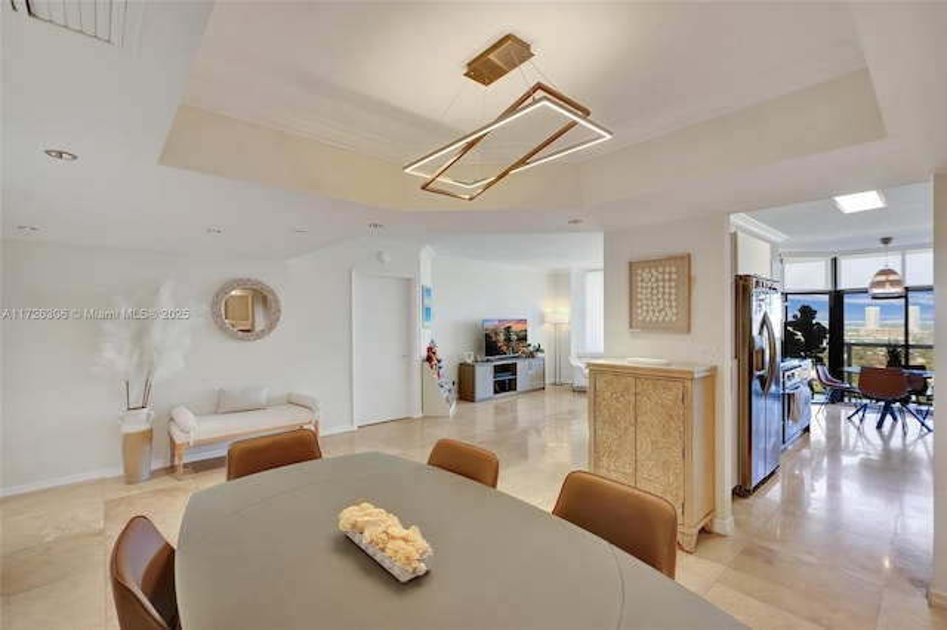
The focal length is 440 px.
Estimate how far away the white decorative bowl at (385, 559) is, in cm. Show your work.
Endpoints: (345, 535), (431, 556)
Actual size ≈ 26.8 cm
Size in the image = sqrt((431 - 345)^2 + (556 - 535)^2) = 89 px
Distance from the camera = focal length * actual size / size in the image = 440 * 26.8 / 89 = 132.5 cm
